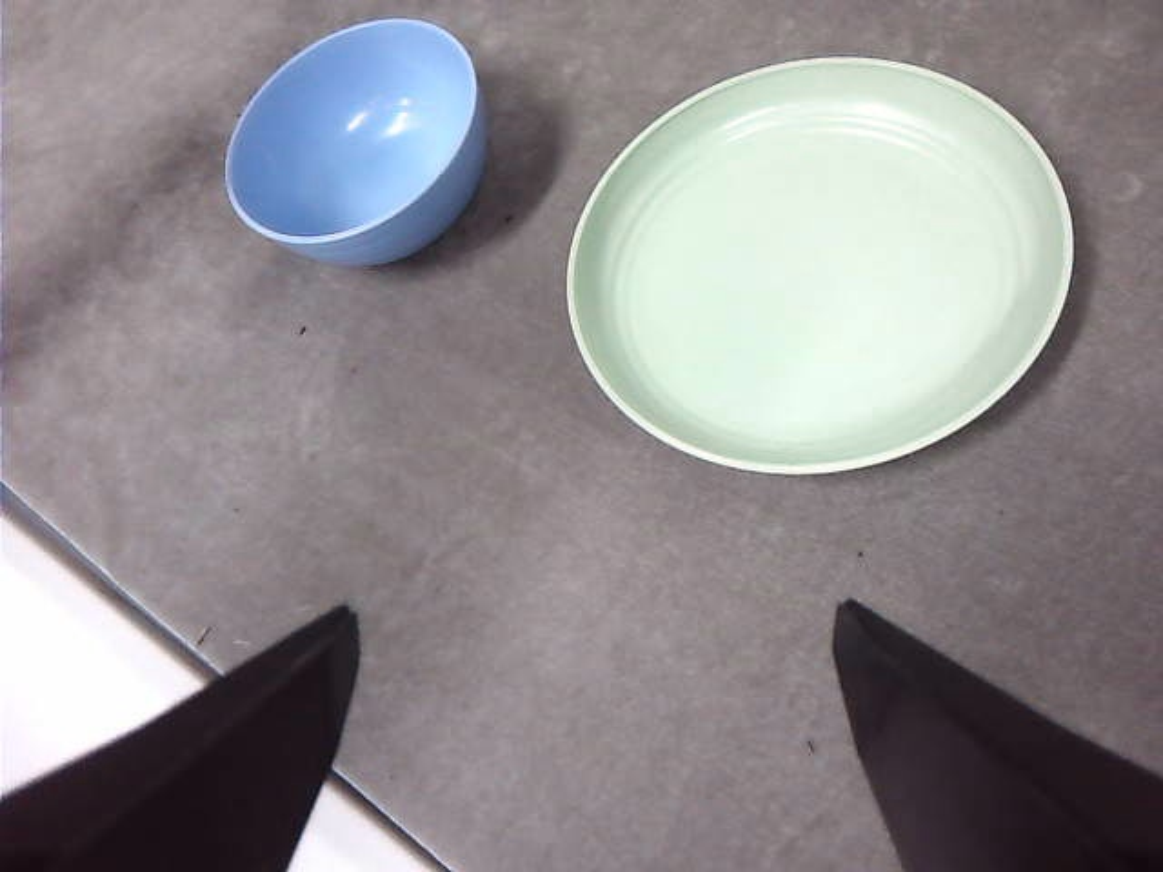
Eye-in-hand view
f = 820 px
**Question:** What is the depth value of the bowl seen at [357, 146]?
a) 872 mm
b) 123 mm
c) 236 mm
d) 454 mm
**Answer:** d) 454 mm

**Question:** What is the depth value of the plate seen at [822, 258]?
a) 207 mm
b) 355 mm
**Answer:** b) 355 mm

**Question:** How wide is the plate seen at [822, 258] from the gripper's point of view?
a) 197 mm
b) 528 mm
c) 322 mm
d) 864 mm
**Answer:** a) 197 mm

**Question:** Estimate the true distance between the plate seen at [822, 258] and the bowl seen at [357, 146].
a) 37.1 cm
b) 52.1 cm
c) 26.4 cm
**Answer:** c) 26.4 cm

